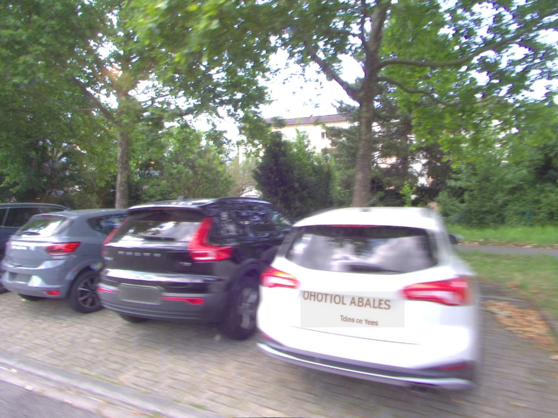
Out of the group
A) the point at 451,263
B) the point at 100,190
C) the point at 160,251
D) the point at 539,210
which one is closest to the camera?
the point at 451,263

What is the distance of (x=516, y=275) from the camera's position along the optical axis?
22.4 ft

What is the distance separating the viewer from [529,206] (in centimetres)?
1758

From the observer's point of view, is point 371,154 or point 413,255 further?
point 371,154

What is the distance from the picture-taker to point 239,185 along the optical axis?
29896 mm

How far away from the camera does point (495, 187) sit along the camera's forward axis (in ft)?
51.6

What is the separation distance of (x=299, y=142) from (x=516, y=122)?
30.5 ft

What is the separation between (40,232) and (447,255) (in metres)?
5.24

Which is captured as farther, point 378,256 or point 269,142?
point 269,142

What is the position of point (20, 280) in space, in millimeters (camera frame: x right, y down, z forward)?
(-3797, 1008, 4890)

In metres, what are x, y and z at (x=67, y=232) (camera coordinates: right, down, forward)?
(-3.08, 0.32, 4.88)

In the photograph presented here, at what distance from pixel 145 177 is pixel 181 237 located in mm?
39264

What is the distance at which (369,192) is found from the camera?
948 centimetres

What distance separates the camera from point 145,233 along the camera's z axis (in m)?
3.61

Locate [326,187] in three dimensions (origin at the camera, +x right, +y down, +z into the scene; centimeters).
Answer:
(226, -96, 1642)

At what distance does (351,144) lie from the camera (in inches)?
949

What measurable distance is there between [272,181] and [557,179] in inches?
607

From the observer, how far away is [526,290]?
575 centimetres

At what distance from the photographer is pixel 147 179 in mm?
36394

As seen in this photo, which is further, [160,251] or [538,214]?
[538,214]

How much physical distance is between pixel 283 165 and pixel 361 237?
1301 centimetres

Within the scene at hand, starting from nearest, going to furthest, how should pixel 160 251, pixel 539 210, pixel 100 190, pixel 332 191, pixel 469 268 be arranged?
pixel 469 268 < pixel 160 251 < pixel 332 191 < pixel 539 210 < pixel 100 190

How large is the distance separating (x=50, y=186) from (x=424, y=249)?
30706 mm
